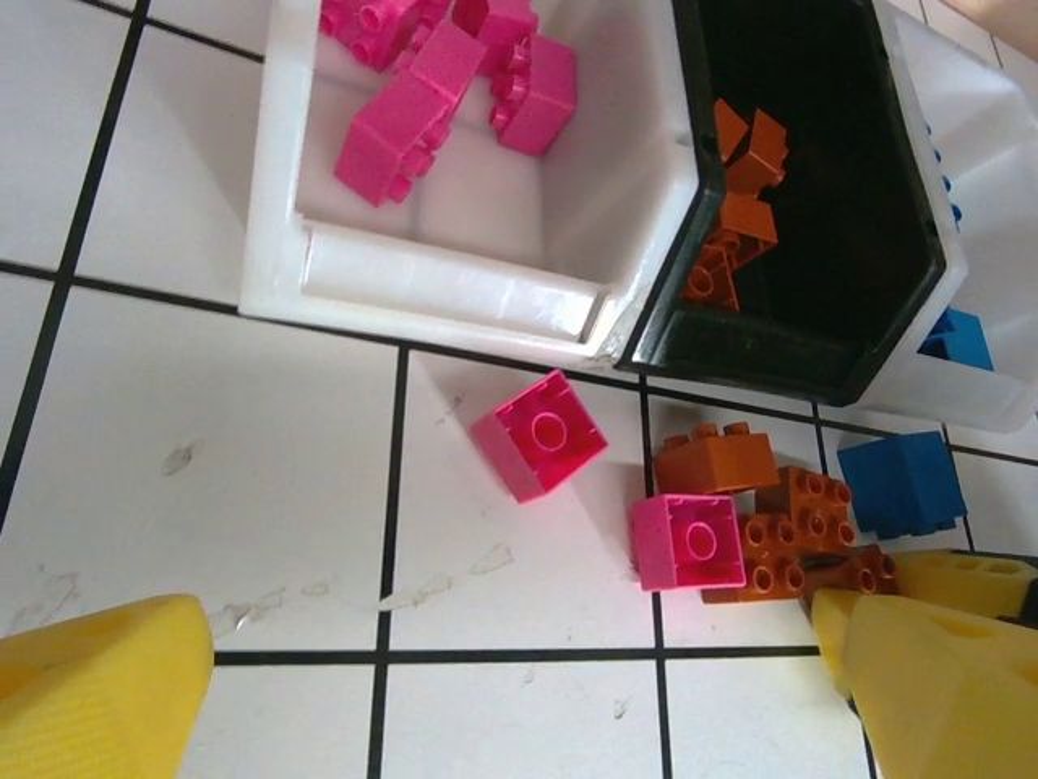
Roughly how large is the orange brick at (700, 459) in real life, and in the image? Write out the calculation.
Actual size: about 4.2 cm
Edge pixels: (654, 464), (770, 454)
Size in pixels = sqrt((770 - 654)^2 + (464 - 454)^2) = 116 px
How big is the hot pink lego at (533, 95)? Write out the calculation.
Actual size: about 4.5 cm
Edge pixels: (501, 144), (565, 48)
Size in pixels = sqrt((565 - 501)^2 + (144 - 48)^2) = 115 px
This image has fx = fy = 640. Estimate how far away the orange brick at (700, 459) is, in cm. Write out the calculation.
Distance from the camera = focal length * actual size / size in pixels = 640 * 4.2 / 116 = 23.2 cm
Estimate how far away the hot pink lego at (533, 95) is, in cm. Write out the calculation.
Distance from the camera = focal length * actual size / size in pixels = 640 * 4.5 / 115 = 25.0 cm
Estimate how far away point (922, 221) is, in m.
0.25
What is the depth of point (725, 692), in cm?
23.3
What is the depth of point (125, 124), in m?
0.20
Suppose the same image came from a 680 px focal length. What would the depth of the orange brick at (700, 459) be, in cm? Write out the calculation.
Distance from the camera = focal length * actual size / size in pixels = 680 * 4.2 / 116 = 24.6 cm
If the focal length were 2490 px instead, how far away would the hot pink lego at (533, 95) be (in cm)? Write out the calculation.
Distance from the camera = focal length * actual size / size in pixels = 2490 * 4.5 / 115 = 97.4 cm
